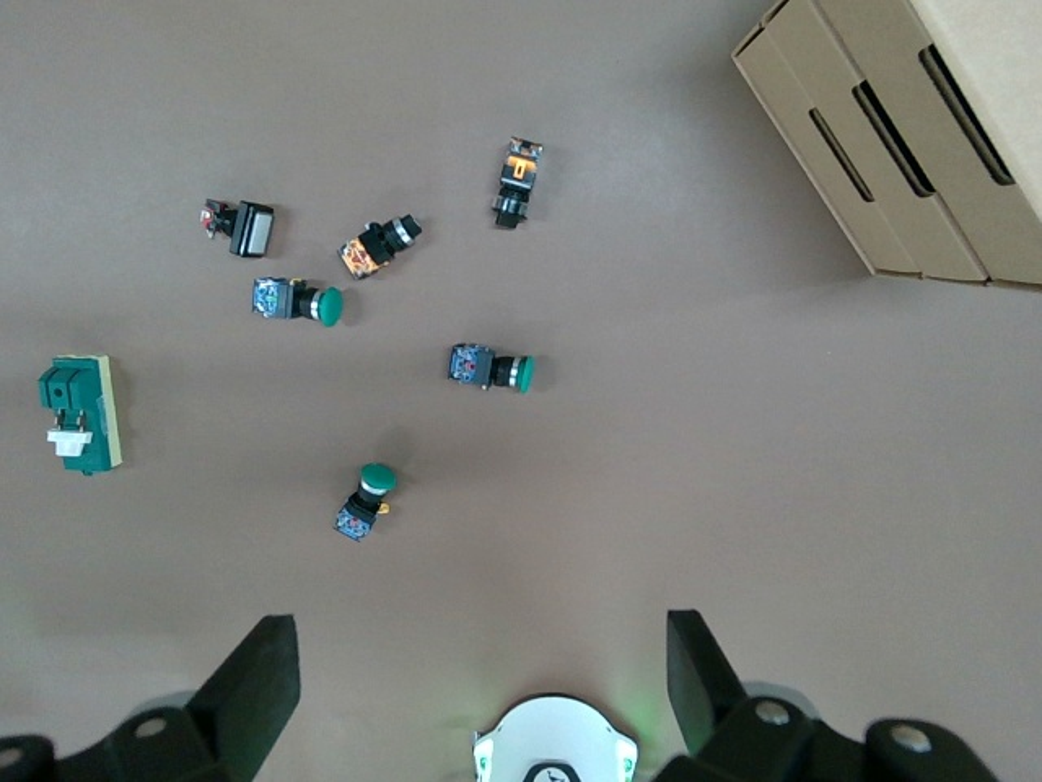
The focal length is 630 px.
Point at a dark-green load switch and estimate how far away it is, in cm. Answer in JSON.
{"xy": [77, 382], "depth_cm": 61.9}
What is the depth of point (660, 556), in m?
0.673
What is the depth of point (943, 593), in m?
0.663
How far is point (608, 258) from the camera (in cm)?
60.2
